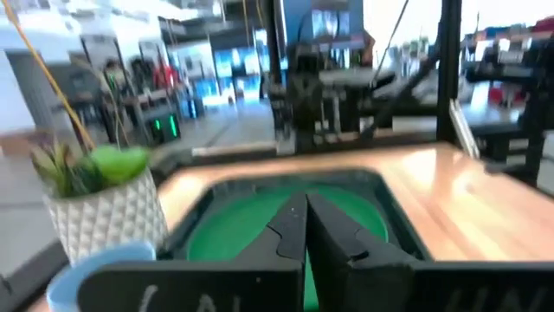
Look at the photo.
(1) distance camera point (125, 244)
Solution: It's roughly 0.269 m from the lens.
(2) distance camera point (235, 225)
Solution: It's roughly 0.434 m from the lens.
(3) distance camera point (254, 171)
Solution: It's roughly 0.706 m from the lens.
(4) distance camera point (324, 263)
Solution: It's roughly 0.079 m from the lens.
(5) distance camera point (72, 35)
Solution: It's roughly 4.516 m from the lens.
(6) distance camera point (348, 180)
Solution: It's roughly 0.582 m from the lens.
